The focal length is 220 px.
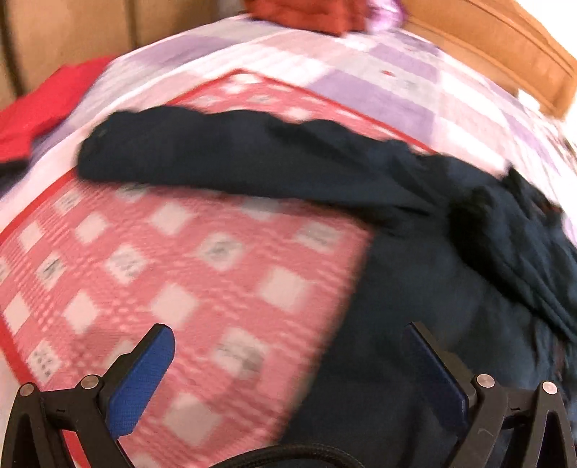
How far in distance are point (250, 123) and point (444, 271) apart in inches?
11.05

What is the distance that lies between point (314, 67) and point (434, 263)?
488mm

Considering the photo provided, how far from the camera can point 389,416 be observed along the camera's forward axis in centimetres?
13.5

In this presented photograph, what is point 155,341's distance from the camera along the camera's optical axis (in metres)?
0.08

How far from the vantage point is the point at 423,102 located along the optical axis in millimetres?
436

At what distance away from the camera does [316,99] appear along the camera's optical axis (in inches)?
14.04

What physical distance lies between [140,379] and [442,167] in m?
0.39

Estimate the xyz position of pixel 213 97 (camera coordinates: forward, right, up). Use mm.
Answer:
(322, -122, 242)

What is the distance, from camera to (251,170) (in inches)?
8.86

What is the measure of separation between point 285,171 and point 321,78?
336mm

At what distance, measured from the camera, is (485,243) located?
0.687ft

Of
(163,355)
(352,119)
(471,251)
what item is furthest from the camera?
(352,119)

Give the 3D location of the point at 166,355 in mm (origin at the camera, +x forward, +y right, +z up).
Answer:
(87, -55, -52)

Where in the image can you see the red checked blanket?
(162, 281)

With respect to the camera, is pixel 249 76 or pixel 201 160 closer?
pixel 201 160

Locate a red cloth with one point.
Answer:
(39, 107)

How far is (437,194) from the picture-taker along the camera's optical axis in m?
0.26

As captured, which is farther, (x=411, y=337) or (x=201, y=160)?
(x=201, y=160)

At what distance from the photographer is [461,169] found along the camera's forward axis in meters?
0.28
